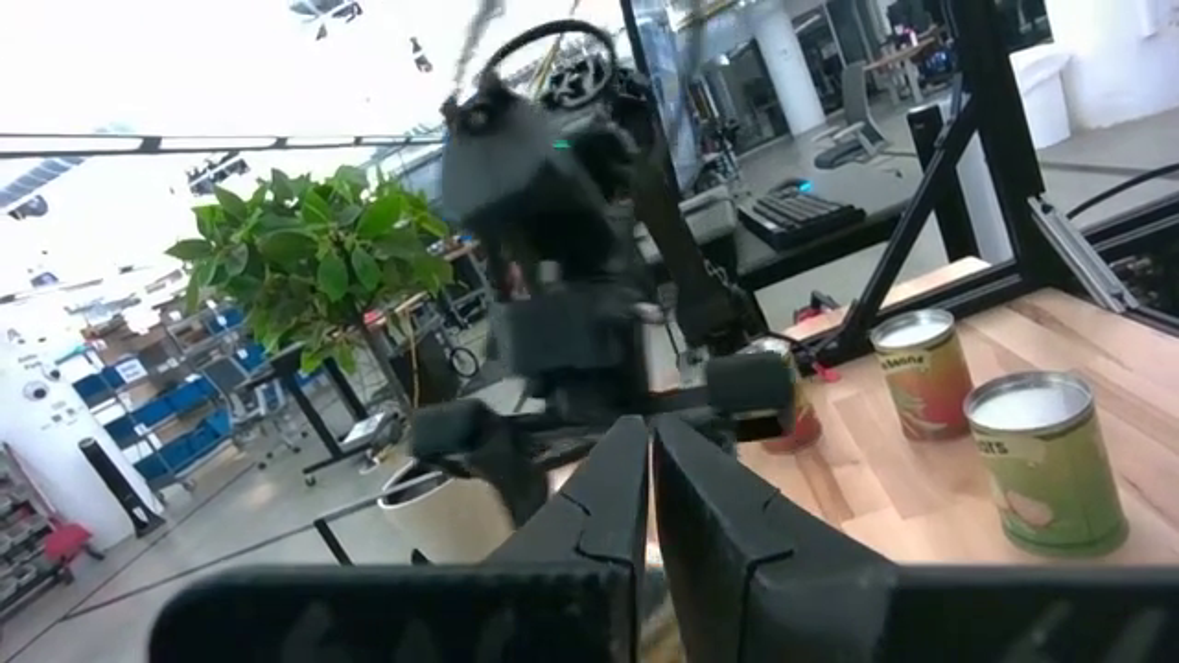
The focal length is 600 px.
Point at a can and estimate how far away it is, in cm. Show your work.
Pixel: (1028, 411)
Opposite edges: (1021, 372), (1071, 555)
Span in the image = sqrt((1071 - 1021)**2 + (555 - 372)**2) = 190 px
True span ~ 11.5 cm
Distance = focal length * true span / span in the image = 600 * 11.5 / 190 = 36.3 cm
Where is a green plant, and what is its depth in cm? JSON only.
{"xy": [308, 251], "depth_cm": 49.4}
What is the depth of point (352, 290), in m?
0.510
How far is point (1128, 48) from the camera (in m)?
3.436
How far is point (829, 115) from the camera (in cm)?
522.7
